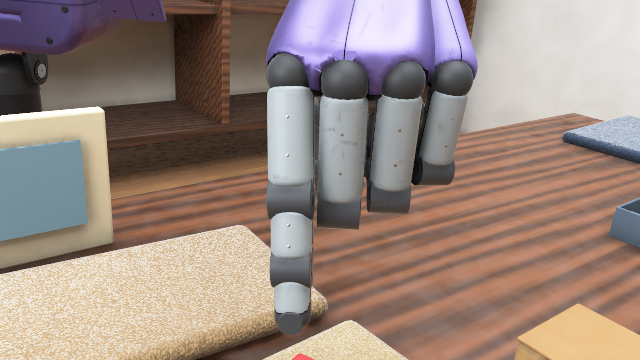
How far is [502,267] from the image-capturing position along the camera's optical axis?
35.96 inches

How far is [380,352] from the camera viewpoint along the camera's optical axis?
0.636m

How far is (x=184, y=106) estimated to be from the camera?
357.8cm

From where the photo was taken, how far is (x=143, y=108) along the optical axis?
346.6 cm

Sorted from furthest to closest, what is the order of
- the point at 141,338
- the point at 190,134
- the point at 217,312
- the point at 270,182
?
1. the point at 190,134
2. the point at 217,312
3. the point at 141,338
4. the point at 270,182

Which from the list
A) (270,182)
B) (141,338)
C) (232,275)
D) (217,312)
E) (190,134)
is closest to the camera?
(270,182)

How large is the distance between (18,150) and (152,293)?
269 mm

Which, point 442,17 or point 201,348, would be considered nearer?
point 442,17

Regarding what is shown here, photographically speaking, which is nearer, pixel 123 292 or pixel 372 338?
pixel 372 338

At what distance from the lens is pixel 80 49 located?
3255 millimetres

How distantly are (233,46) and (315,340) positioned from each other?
342.8cm

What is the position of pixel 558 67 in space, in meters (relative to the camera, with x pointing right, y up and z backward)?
(1.685, 0.795, -3.982)

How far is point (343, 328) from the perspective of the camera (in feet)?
2.207

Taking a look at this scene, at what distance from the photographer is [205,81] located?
10.903 feet

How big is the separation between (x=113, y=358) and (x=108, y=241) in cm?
32.4

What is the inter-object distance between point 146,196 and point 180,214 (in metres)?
0.107

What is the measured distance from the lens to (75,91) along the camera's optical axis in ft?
10.874

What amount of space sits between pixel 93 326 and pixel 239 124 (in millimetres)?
2729

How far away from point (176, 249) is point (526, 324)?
0.504m

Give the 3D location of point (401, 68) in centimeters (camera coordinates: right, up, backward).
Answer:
(4.9, 6.7, -34.0)

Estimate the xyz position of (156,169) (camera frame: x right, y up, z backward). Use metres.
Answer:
(-1.003, 0.064, -3.457)

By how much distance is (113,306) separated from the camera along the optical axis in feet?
2.248

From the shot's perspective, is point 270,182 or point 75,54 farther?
point 75,54
